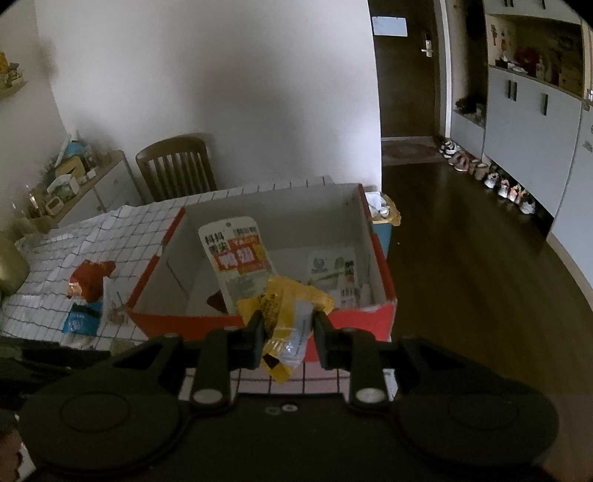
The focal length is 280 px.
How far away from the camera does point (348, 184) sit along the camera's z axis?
0.374 metres

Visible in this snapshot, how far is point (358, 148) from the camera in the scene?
1202 mm

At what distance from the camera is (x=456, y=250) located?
1375 millimetres

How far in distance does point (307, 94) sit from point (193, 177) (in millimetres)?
647

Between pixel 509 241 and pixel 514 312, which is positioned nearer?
pixel 514 312

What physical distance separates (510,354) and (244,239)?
1.216 m

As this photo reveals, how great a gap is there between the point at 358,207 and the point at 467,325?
40.00 inches

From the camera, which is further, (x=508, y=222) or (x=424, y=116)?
(x=424, y=116)

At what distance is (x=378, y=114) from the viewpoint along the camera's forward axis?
42.63 inches

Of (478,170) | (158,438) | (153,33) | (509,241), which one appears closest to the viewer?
(158,438)

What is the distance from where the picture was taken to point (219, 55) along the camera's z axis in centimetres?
91.0

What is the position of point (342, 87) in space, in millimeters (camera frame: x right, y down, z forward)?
(219, -702, 1010)

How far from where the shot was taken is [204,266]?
1.493ft

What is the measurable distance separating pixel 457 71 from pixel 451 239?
1.879m

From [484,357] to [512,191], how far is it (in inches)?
55.14

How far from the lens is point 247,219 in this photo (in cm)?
37.2

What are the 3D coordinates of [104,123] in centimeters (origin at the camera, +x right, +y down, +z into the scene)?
(-95.8, -66.6, 107.0)

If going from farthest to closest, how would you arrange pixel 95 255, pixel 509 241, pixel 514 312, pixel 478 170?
pixel 478 170
pixel 509 241
pixel 514 312
pixel 95 255

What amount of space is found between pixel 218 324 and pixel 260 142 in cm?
111.1

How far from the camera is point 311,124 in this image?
113.5cm

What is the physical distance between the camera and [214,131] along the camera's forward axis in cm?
115.5

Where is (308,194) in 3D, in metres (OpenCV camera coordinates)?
(0.025, -0.084, 0.390)

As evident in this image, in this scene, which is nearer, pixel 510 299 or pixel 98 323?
pixel 98 323
